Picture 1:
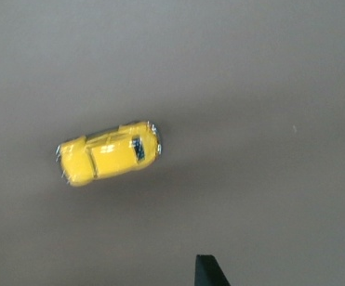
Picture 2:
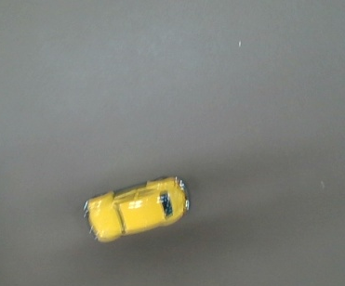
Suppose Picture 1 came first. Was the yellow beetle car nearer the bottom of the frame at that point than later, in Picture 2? No
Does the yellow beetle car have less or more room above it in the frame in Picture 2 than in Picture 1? More
